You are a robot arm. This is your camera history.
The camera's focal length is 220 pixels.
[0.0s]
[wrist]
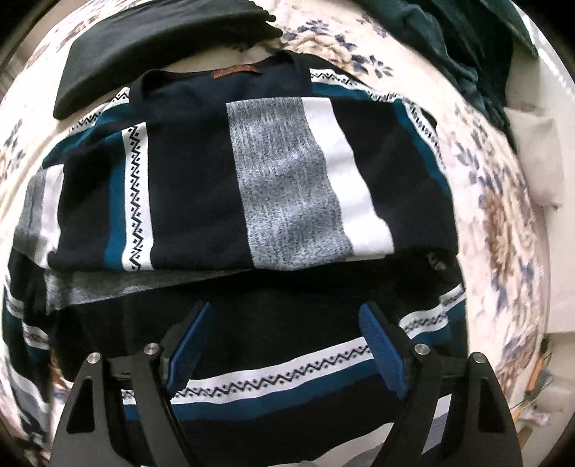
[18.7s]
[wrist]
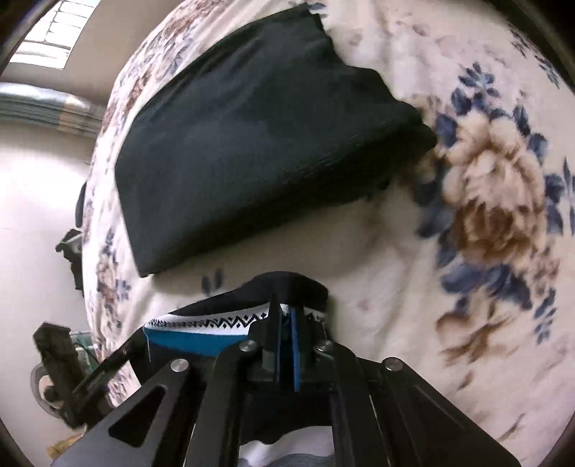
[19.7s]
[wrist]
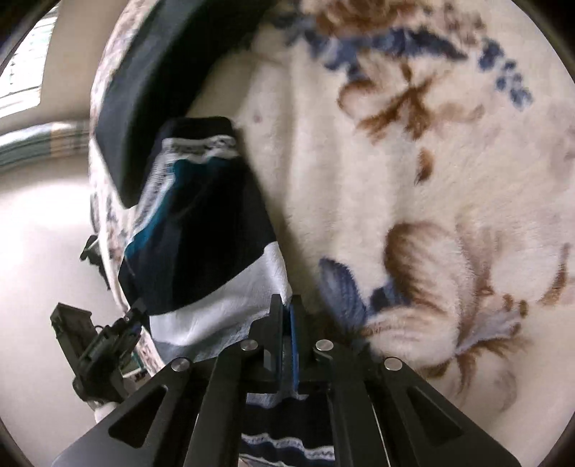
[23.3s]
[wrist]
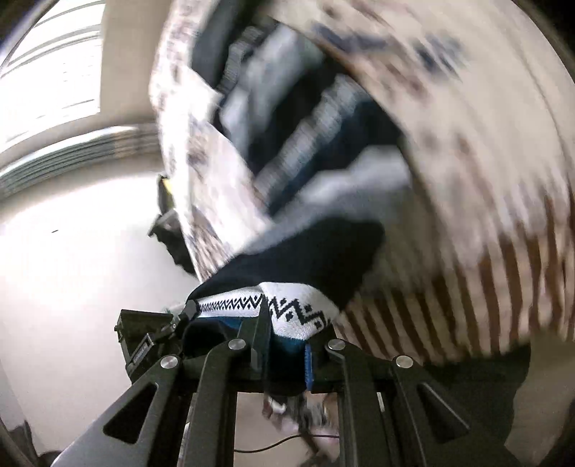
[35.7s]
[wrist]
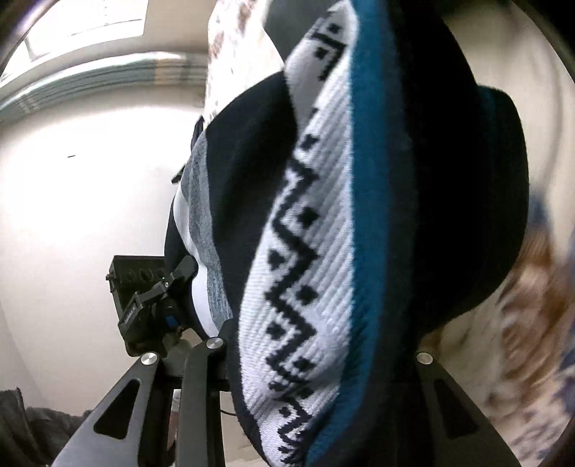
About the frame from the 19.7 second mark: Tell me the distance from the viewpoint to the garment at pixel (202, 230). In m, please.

0.127

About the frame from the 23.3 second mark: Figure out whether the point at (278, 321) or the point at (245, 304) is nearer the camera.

point at (278, 321)

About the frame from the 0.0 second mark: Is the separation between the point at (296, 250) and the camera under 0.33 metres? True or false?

true

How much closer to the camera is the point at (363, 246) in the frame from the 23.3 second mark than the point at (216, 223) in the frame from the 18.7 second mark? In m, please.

0.037

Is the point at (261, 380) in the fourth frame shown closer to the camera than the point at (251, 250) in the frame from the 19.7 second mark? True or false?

true

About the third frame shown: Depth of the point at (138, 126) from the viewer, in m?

0.152

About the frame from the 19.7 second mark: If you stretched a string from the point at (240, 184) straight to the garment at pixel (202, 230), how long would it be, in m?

0.036

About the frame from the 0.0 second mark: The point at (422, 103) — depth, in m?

0.232

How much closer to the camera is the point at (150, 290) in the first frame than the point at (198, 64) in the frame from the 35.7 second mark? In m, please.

0.973

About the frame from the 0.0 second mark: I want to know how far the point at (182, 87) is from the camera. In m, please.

0.175

